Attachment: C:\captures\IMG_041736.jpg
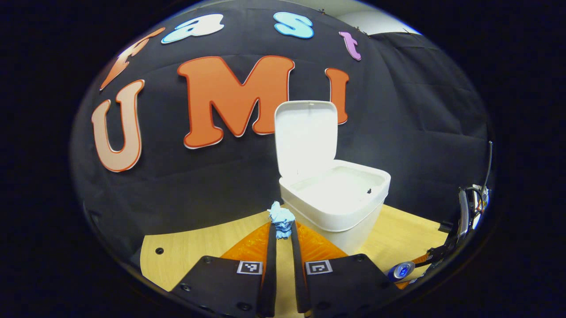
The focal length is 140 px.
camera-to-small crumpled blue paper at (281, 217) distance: 13.2 cm
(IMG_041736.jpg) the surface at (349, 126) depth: 57.6 cm
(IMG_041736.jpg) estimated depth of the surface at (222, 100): 33.0 cm
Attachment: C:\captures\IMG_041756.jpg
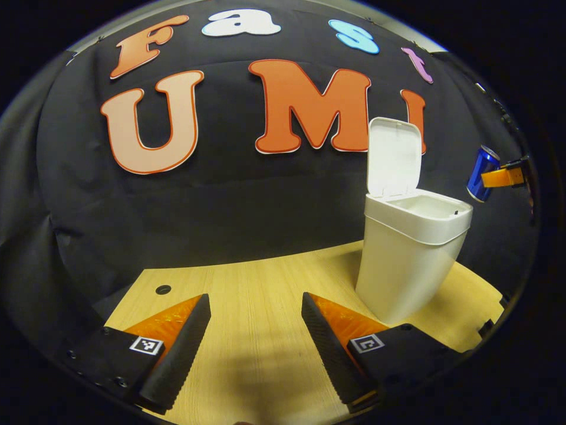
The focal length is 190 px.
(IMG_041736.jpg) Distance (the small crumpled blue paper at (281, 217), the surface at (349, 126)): 59.3 cm
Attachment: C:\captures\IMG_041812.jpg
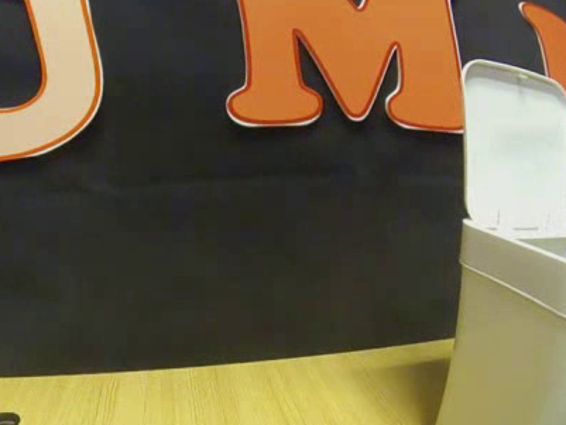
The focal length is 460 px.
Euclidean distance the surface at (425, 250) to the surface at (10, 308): 58.5 cm
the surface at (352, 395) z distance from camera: 56.9 cm
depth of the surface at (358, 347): 65.9 cm
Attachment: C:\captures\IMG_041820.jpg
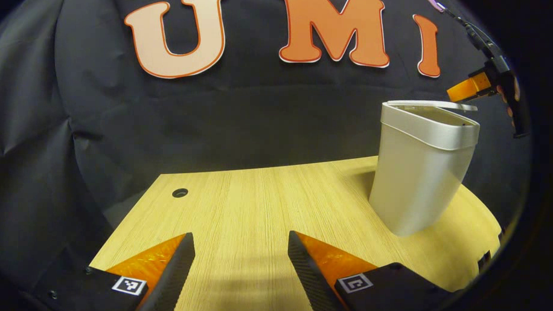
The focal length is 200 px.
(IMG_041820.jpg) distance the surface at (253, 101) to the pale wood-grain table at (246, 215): 34.0 cm
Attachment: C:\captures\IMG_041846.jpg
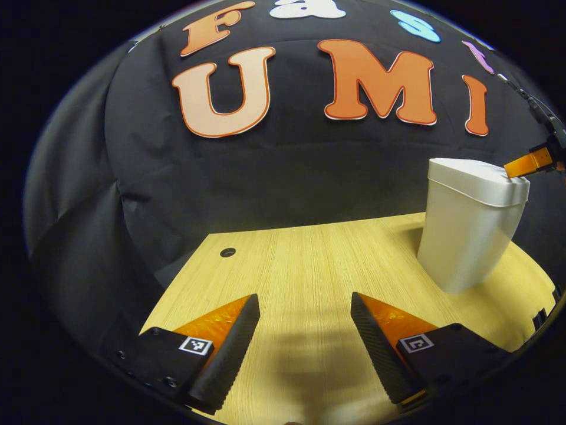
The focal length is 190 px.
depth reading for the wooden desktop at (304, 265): 45.5 cm
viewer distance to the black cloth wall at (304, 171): 50.9 cm
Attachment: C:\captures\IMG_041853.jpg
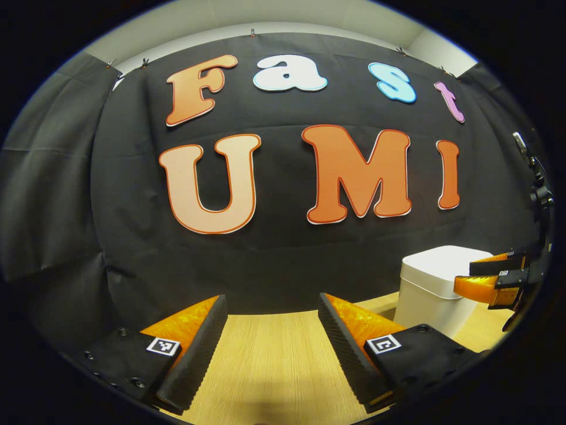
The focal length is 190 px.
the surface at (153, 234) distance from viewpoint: 47.9 cm
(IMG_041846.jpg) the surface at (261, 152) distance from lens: 48.5 cm
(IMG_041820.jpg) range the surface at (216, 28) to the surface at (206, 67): 12.8 cm
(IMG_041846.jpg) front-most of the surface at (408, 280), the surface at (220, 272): The surface at (408, 280)
